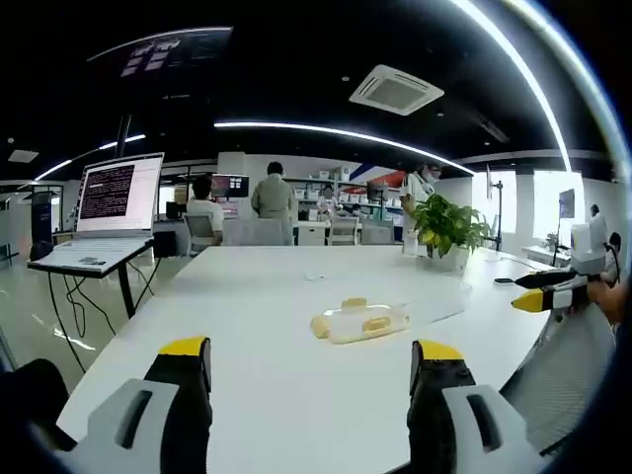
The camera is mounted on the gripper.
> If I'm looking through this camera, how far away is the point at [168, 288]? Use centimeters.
Depth: 49.3 cm.
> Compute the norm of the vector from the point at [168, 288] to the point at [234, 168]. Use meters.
That's roughly 5.757 m.
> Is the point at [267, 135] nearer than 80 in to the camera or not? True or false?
False.
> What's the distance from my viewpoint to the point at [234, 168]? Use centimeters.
It's 544.0 cm away.
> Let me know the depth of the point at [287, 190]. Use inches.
105.2 in from the camera.
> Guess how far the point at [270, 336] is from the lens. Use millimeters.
Close to 345 mm.
